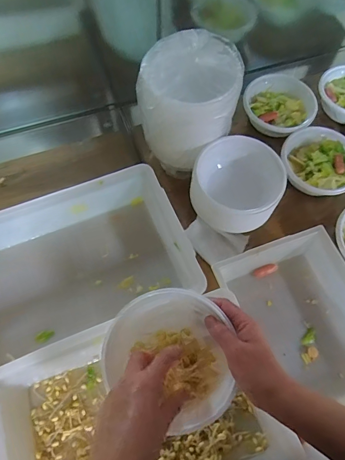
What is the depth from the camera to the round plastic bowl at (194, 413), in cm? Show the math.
Edges: (167, 288), (168, 436)
True size parallel to the image plane ≈ 18.6 cm
Size in pixels = sqrt((168 - 167)^2 + (436 - 288)^2) = 148 px
Focal length ≈ 350 px
Distance = focal length * true size / size in pixels = 350 * 18.6 / 148 = 44.0 cm
